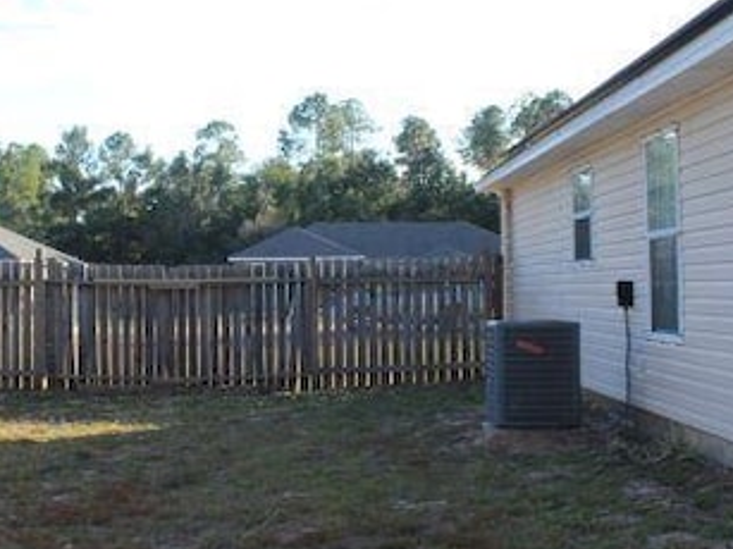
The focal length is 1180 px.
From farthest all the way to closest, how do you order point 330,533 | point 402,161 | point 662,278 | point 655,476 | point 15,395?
point 402,161, point 15,395, point 662,278, point 655,476, point 330,533

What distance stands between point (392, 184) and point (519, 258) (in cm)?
4868

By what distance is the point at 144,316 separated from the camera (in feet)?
50.2

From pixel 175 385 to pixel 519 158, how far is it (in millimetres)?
5300

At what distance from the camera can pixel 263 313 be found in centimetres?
1542

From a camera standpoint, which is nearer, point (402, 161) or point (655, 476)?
point (655, 476)

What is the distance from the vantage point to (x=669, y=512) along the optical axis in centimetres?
708

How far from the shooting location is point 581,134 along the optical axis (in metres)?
10.9

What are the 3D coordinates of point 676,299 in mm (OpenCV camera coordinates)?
(2388, 188, 9405)

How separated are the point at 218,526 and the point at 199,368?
27.2ft

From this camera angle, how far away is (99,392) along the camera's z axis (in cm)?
1502

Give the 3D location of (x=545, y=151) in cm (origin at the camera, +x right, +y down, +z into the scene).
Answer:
(184, -128, 1237)

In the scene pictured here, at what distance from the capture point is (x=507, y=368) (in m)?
9.93

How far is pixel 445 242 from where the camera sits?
45632 millimetres

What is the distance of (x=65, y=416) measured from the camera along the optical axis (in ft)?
41.9

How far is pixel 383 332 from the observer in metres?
15.6

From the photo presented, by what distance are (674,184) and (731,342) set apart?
5.39 ft

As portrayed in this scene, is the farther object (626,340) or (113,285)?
(113,285)

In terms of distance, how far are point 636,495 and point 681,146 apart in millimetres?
2883

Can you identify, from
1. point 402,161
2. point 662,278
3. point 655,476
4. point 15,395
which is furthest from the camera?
point 402,161

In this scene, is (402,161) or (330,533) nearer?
(330,533)

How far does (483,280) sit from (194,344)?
3.91m

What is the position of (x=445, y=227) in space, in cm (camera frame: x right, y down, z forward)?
(306, -184, 4684)
